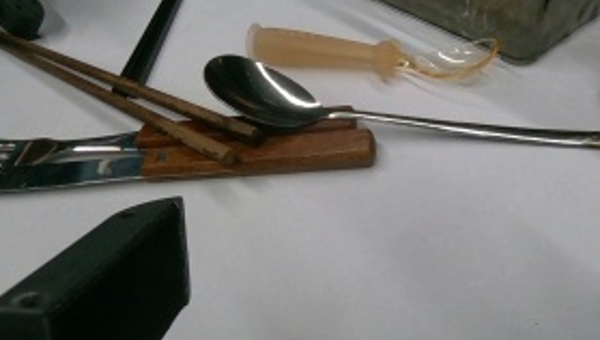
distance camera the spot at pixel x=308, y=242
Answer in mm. 172 millimeters.
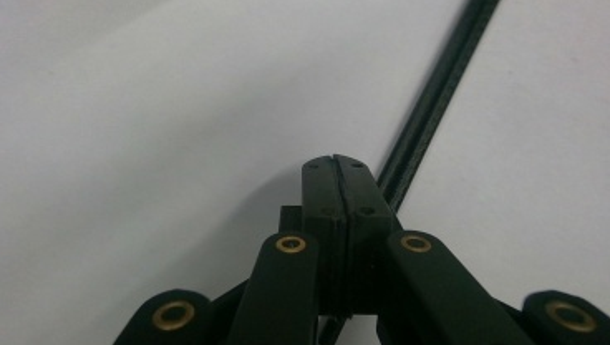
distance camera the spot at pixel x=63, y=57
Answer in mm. 127 millimeters.
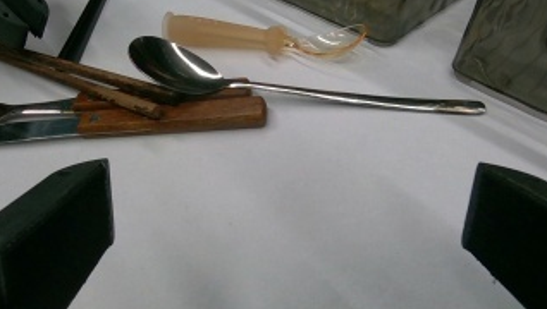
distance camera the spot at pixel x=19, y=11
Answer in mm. 219 millimeters.
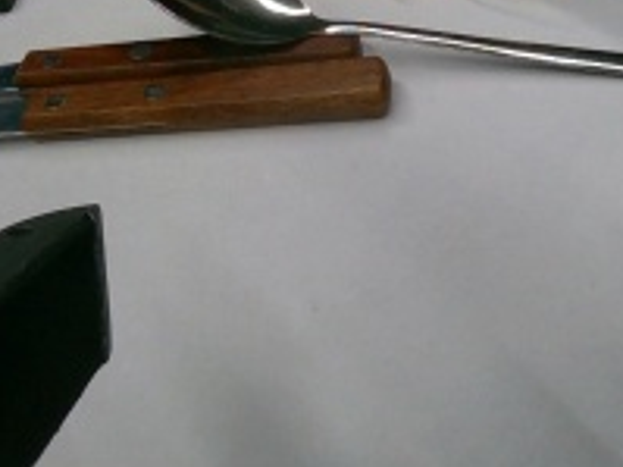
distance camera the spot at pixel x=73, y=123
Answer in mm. 181 millimeters.
